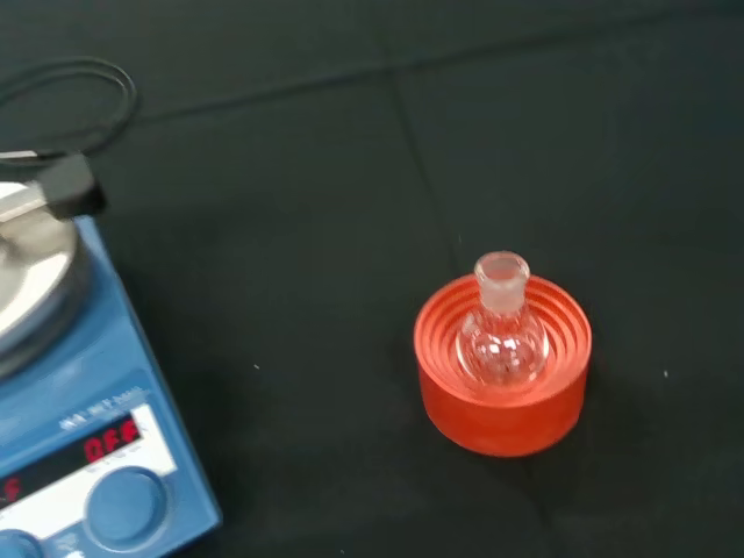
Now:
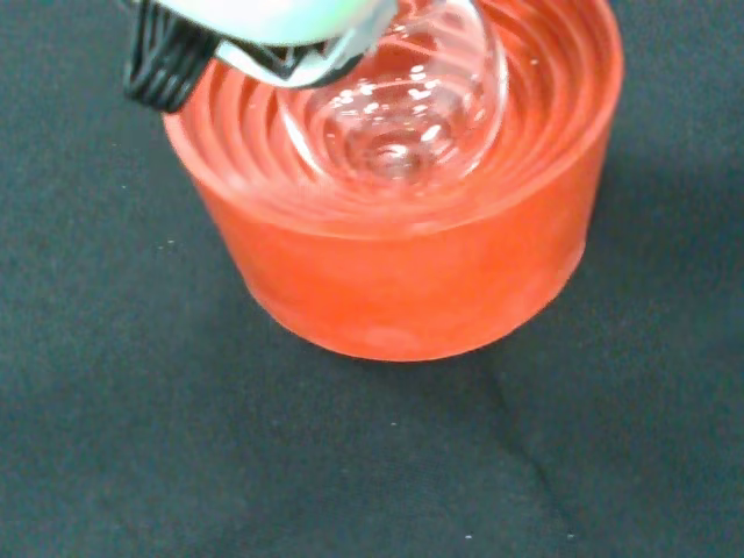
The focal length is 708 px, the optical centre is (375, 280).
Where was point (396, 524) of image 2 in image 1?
[483, 520]
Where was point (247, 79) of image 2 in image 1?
[440, 330]
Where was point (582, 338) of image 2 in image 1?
[571, 456]
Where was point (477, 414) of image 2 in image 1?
[521, 481]
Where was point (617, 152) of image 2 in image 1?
[600, 373]
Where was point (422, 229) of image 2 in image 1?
[504, 404]
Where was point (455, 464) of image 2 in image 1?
[509, 500]
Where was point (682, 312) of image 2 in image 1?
[616, 450]
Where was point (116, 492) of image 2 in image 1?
[369, 491]
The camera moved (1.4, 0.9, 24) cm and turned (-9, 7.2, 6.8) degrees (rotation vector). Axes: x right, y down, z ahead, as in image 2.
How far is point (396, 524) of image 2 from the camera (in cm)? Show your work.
Same point in image 1: (483, 520)
Lens distortion: small
Corrected for the turn = (483, 520) rotated by (9, -7.2, -6.8) degrees = (411, 391)
Parallax in y = 391 - 524 = -133 px
Pixels from centre = 391 - 280 = 111 px
Depth = (focal length * move down - pixels from centre * move ahead) / parallax = (708 * 0.9 - 111 * 24) / (-133) = (637.2 - 2664) / (-133) = -2026.8 / (-133) = 15.2 cm
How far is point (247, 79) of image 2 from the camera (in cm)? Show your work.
Same point in image 1: (440, 330)
Lens distortion: small
Corrected for the turn = (440, 330) rotated by (9, -7.2, -6.8) degrees = (350, 216)
Parallax in y = 216 - 79 = 137 px
Pixels from centre = 216 - 280 = -64 px
Depth = (focal length * move down - pixels from centre * move ahead) / parallax = (708 * 0.9 - (-64) * 24) / 137 = (637.2 - (-1536)) / 137 = 2173.2 / 137 = 15.9 cm
